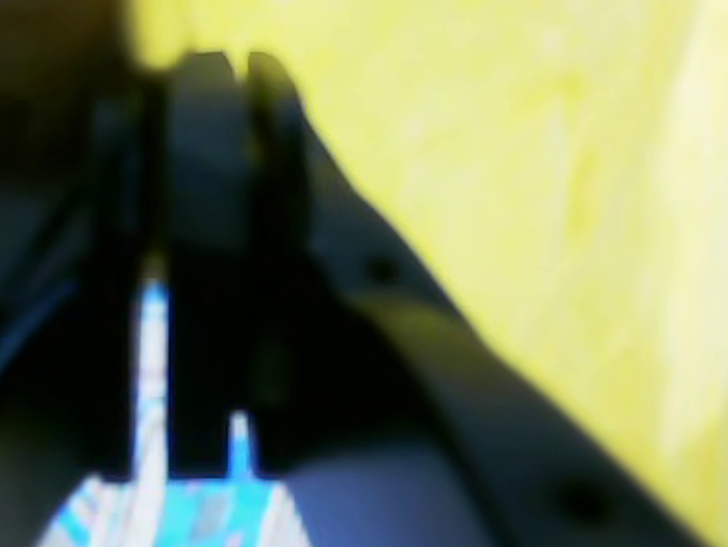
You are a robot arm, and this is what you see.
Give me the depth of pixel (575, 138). Roughly 8.2 inches.
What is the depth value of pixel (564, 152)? Roughly 8.1 inches.
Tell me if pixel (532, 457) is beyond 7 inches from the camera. Nope.
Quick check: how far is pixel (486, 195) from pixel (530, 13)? Roughly 1.3 inches.
